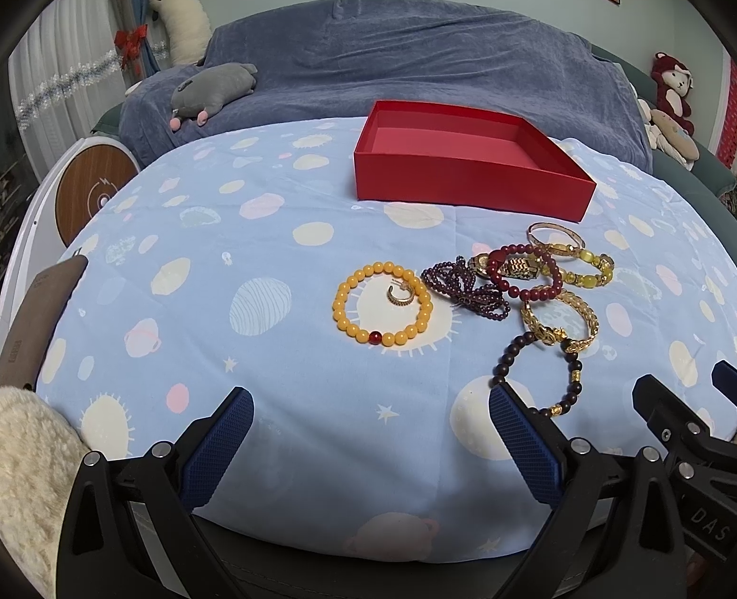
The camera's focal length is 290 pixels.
Measured from the camera, the closer of the grey plush toy @ [212, 88] and the blue patterned cloth @ [274, 382] is the blue patterned cloth.
The blue-covered sofa @ [416, 65] is at a depth of 0.93 metres.
Along the camera's viewing axis, the spot at pixel [208, 306] is 0.19 metres out.
Straight-line distance, the blue-covered sofa @ [416, 65] to the spot at pixel [493, 188]: 1.13 metres.
Weighing the spot at pixel [461, 265] against the spot at pixel [255, 231] for camera distance, the nearer is the spot at pixel [461, 265].
The real-world distance between the blue patterned cloth @ [274, 382] and the spot at pixel [255, 231] is approximately 0.15 metres.
From where the picture was taken, the spot at pixel [345, 244] is about 0.22 metres away.
